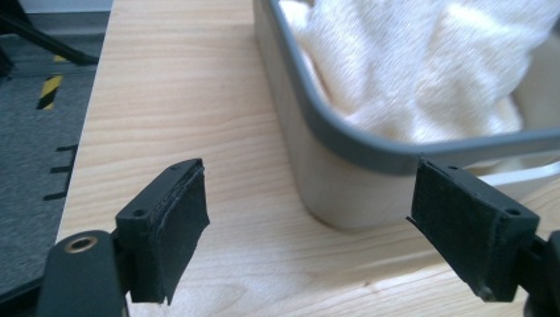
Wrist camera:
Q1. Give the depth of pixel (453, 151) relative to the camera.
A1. 10.9 centimeters.

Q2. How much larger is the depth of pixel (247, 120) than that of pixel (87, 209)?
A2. Depth difference is 5.4 centimeters.

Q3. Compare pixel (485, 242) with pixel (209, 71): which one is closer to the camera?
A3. I'd say pixel (485, 242).

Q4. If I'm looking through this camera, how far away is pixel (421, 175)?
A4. Looks like 9.5 centimeters.

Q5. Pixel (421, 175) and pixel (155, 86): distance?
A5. I get 22.7 centimeters.

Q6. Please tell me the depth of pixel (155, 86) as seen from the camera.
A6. It's 24.6 centimeters away.

